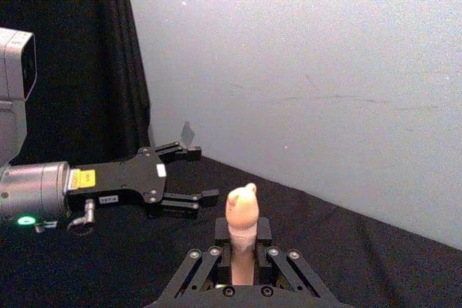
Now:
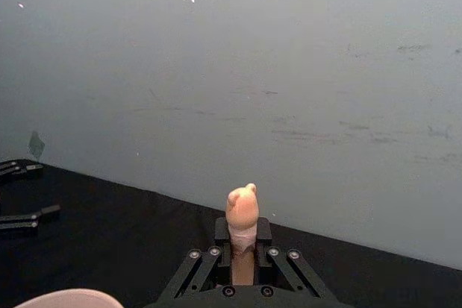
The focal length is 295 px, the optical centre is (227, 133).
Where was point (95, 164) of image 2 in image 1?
[240, 155]
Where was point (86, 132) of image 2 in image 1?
[233, 122]
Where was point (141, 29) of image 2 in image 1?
[301, 7]
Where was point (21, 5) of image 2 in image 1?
[184, 3]
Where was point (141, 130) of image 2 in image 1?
[292, 121]
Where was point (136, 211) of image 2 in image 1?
[284, 209]
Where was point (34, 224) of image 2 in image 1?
[195, 206]
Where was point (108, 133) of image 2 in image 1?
[256, 124]
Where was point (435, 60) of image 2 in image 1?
out of view
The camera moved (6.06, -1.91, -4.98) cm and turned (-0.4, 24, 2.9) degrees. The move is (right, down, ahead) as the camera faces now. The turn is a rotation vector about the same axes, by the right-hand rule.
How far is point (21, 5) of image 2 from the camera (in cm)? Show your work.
In image 1: (184, 3)
Lens distortion: small
Without the rotation = (184, 3) rotated by (0.4, -24, -2.9) degrees = (32, -16)
Disparity in y = -16 - 5 = -21 px
Pixels from centre = -16 - 133 = -149 px
Depth = (focal length * move down - pixels from centre * move ahead) / disparity = (295 * (-1.91) - (-149) * (-4.98)) / (-21) = (-563.45 - 742.02) / (-21) = -1305.47 / (-21) = 62.2 cm
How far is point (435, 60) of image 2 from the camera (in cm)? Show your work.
In image 1: out of view, so can't triangulate
Depth ~ 34.9 cm
